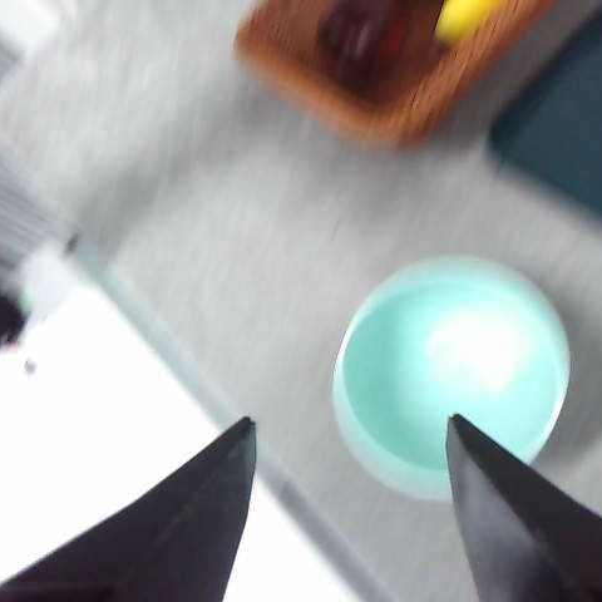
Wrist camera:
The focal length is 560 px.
the teal bowl at pixel (457, 335) left-right offset: 6.7 cm right
axial distance tip to the teal bowl at pixel (457, 335): 21.7 cm
